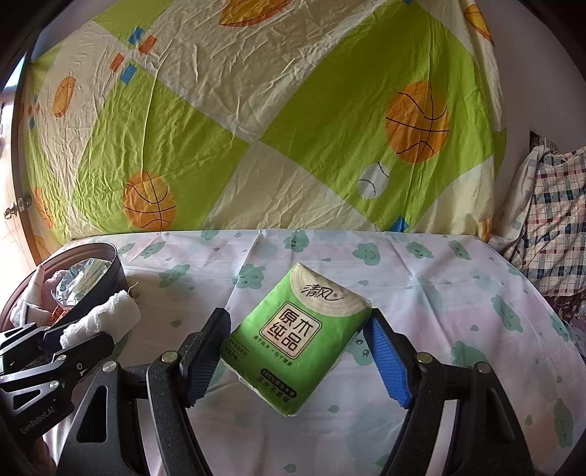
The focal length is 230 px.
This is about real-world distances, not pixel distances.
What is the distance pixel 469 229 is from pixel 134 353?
60.4 cm

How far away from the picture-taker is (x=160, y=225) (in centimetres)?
44.0

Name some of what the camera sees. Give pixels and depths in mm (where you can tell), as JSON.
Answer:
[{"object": "tin", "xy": [110, 264]}, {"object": "gauze roll", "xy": [114, 317], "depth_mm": 122}, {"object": "green tissue pack", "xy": [297, 344], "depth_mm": 94}]

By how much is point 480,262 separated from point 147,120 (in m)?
0.66

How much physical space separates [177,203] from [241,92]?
0.819 feet

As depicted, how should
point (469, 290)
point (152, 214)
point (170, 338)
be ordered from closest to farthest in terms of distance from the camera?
point (170, 338) → point (469, 290) → point (152, 214)

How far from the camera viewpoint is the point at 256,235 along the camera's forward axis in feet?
1.34

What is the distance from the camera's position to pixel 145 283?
0.935ft

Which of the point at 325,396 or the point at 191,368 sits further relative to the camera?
the point at 325,396

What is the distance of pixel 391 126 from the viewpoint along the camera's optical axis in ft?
1.06

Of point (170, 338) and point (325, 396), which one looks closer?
point (325, 396)

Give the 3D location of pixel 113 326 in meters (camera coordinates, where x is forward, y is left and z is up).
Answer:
(0.121, 0.137, -0.056)

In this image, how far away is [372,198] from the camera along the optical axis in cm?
39.4

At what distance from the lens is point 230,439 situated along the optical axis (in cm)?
11.3

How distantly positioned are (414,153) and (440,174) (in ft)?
0.24

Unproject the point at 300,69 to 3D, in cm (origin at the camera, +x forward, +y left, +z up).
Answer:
(27.1, -0.8, 29.2)

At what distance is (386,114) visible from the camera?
31.6 centimetres

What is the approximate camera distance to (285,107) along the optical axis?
12.25 inches
